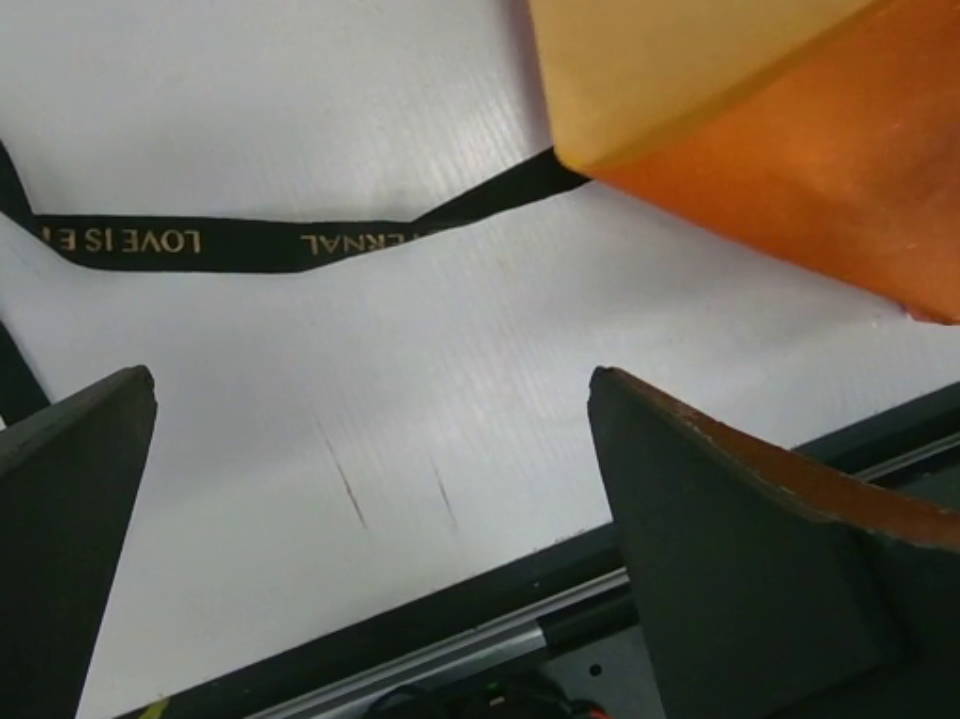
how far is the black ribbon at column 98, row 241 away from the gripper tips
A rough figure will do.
From the fingertips, the distance to the black ribbon at column 98, row 241 comes to 21 cm.
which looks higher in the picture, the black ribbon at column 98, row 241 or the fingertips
The black ribbon at column 98, row 241 is higher in the picture.
